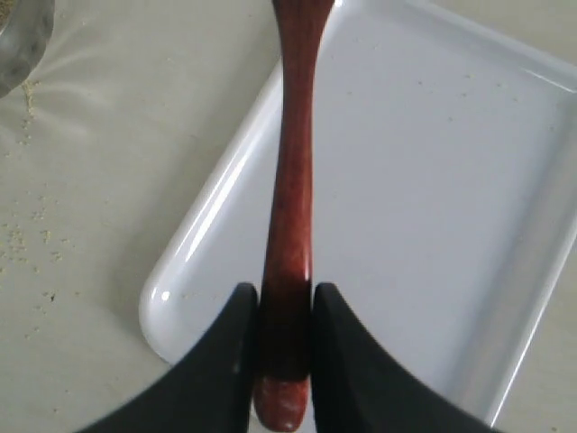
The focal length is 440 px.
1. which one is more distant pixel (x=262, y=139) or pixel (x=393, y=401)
Pixel (x=262, y=139) is the farther one.
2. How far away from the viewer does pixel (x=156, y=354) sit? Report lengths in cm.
Roughly 25.6cm from the viewpoint.
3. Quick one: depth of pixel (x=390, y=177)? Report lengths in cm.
27.2cm or so.
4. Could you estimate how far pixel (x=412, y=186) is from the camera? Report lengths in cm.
Somewhere near 27.1cm.
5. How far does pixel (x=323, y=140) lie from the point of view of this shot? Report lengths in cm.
Maybe 28.0cm.
